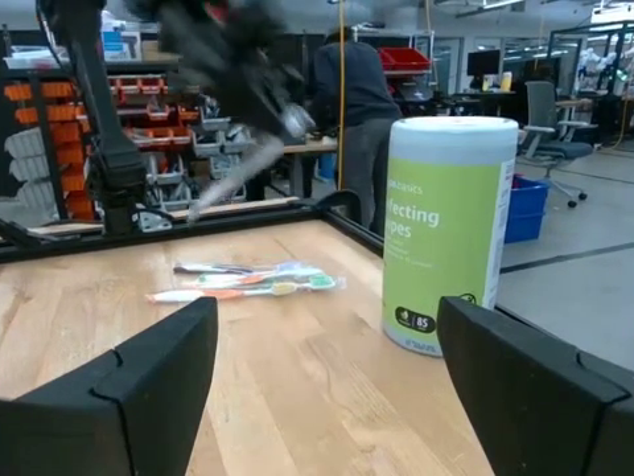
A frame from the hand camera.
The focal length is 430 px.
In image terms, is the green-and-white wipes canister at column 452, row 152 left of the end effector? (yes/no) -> no
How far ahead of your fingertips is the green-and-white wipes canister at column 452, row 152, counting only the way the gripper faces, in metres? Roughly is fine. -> 0.24
